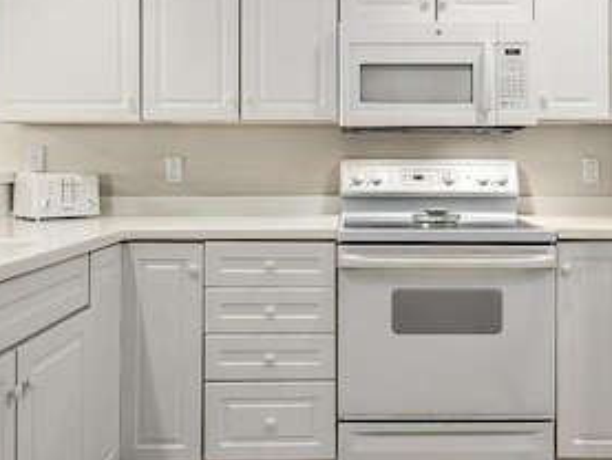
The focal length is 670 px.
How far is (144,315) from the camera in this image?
253 cm

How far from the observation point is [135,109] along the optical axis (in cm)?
289

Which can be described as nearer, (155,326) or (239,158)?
(155,326)

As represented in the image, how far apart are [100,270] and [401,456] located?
1242mm

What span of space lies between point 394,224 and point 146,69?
1236mm

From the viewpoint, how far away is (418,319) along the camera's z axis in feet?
8.04

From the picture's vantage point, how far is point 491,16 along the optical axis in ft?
8.97

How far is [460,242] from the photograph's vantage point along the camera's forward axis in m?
2.41

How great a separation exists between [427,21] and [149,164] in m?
1.44

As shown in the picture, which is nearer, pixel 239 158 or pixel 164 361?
pixel 164 361

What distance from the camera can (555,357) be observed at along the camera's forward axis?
245 cm

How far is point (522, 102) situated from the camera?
8.73 feet

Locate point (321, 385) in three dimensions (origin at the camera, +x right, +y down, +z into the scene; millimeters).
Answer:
(67, 561, 2515)

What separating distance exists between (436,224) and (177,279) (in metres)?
1.05

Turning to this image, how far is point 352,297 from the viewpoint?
8.10ft

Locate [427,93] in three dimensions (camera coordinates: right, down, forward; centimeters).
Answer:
(51, -57, 271)

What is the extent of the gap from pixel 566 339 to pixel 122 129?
2150 mm

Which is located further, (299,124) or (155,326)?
(299,124)

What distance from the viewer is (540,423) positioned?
8.04 ft

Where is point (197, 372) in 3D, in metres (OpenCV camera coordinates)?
(-0.38, 0.51, 2.54)

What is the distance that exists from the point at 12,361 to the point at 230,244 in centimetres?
95
